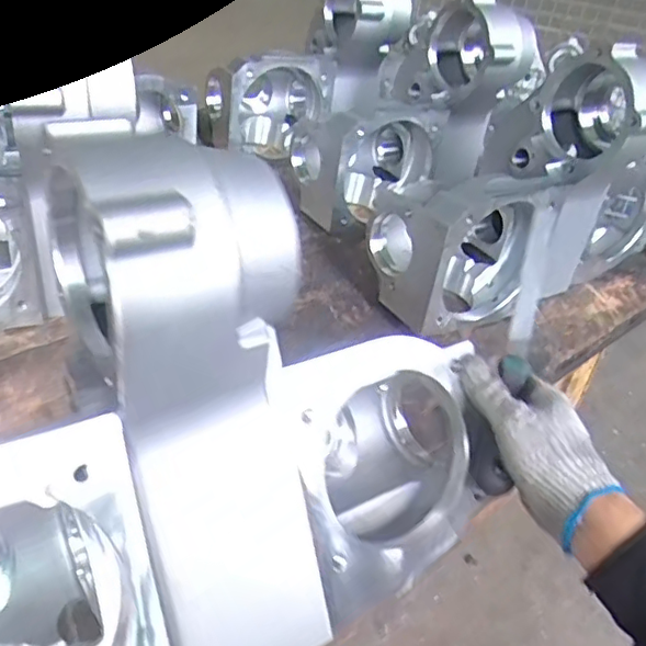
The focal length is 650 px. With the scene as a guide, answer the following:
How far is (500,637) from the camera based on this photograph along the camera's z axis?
1010 mm

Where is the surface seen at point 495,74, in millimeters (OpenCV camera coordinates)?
(245, -354, 932)

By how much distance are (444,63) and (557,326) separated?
44.8 cm

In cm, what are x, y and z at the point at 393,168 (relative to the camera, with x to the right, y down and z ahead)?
(11.3, -25.0, 105.9)

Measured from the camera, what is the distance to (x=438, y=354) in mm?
485

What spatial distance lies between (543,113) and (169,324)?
0.634m

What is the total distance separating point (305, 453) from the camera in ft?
1.385

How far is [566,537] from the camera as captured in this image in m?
0.433

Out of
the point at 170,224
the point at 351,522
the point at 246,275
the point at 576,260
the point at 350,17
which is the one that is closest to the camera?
the point at 170,224

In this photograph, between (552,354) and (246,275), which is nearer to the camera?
(246,275)

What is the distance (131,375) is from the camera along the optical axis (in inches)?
12.81

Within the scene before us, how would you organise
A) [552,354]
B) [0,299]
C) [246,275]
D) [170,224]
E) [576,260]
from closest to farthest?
[170,224]
[246,275]
[0,299]
[552,354]
[576,260]

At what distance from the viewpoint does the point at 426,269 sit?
29.69 inches

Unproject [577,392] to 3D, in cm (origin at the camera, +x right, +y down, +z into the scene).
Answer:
(45.7, 12.4, 118.1)

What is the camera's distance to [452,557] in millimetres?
1139

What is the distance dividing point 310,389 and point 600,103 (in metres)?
0.618

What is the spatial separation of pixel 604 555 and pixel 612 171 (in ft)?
1.780

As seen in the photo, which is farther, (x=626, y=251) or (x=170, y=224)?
(x=626, y=251)

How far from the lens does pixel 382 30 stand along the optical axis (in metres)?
1.075

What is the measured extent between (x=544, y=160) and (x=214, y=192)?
0.572 m

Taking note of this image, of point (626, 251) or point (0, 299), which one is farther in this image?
point (626, 251)

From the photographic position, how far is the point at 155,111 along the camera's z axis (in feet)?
3.602

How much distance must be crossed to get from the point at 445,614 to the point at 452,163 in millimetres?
697
